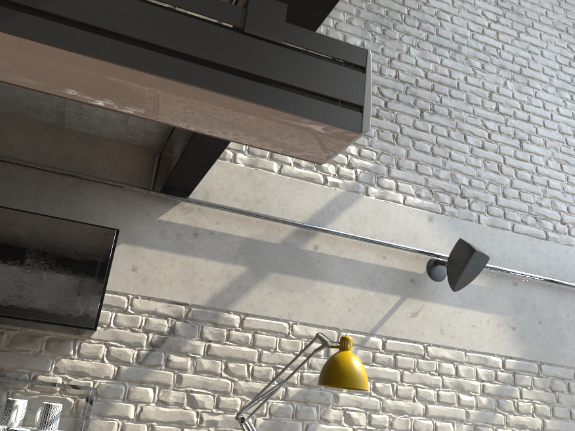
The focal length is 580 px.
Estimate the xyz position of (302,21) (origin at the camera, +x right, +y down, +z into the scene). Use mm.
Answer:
(41, -511, 1498)

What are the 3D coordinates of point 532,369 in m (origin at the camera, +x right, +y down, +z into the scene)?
(1.46, 0.92, 3.54)

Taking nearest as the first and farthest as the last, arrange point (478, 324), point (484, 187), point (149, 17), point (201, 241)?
point (149, 17), point (201, 241), point (478, 324), point (484, 187)

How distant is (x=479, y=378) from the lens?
3.39m

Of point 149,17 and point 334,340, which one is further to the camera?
point 334,340

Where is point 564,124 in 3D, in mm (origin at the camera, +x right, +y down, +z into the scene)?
(2030, -664, 4199)

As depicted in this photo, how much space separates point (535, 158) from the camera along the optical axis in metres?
3.99

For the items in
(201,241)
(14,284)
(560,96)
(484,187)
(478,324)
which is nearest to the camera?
(14,284)

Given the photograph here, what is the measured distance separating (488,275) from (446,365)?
25.2 inches

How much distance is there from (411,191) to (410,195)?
0.02 m

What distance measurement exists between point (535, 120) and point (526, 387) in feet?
6.01

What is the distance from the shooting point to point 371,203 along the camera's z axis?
11.2 ft

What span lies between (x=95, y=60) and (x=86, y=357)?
2.34 meters

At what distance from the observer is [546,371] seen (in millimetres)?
3568

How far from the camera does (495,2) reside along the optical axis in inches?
168

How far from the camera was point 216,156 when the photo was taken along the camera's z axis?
2.44 metres

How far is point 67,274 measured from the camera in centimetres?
236

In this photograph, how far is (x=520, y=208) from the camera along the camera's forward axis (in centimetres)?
383

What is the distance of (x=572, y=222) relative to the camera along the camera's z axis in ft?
13.0

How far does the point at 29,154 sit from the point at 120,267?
2.29 feet

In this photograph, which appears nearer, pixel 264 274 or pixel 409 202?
pixel 264 274

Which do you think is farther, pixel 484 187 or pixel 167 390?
pixel 484 187

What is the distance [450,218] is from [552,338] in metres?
0.98
